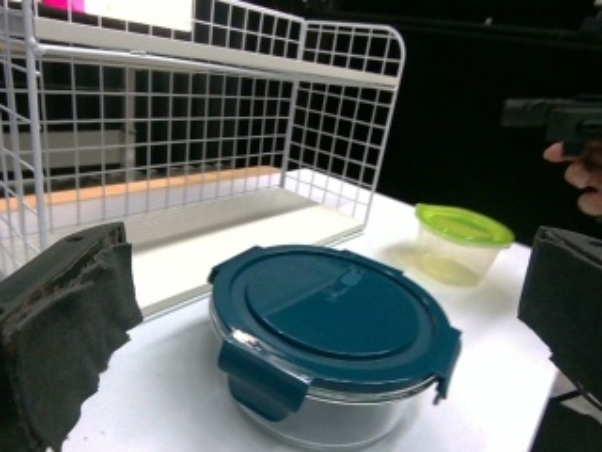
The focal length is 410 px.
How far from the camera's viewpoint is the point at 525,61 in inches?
42.10

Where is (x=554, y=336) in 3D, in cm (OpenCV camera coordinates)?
(5.3, 2.3, 8.7)

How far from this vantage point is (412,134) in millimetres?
1247

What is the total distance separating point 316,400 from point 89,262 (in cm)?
15.0

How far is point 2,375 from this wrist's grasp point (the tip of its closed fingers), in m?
0.077

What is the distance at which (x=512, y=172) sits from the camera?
106.8cm

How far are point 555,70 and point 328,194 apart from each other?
0.772 meters

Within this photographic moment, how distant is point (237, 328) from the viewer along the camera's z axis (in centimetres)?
21.5

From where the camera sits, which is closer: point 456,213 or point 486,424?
point 486,424

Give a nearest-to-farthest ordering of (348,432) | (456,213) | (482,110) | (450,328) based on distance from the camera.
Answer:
(348,432) < (450,328) < (456,213) < (482,110)

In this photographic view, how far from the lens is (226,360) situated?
20.5 centimetres

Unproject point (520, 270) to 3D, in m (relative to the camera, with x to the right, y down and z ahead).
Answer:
(0.279, 0.056, 0.527)

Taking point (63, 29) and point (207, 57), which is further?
point (207, 57)

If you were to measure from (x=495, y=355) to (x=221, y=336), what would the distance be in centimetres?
25.1

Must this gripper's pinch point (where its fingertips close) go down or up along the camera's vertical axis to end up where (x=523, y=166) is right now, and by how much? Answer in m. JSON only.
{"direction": "up", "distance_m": 0.158}

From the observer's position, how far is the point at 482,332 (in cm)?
37.7

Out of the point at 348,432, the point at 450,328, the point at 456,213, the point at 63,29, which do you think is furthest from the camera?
the point at 456,213

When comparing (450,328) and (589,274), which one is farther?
(450,328)

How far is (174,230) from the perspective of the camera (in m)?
0.431

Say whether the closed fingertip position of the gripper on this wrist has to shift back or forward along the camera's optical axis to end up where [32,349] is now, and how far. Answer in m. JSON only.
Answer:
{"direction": "back", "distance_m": 0.055}

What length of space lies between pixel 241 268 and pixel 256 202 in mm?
285

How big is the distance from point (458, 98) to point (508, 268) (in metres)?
0.781

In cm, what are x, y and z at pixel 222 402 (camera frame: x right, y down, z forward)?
(-4.9, 11.0, 25.2)

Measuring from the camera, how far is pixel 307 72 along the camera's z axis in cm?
35.0

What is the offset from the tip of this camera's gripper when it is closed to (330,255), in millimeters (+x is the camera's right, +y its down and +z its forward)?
(16, 15, 202)

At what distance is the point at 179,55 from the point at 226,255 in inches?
7.82

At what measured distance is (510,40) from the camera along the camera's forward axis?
3.516 ft
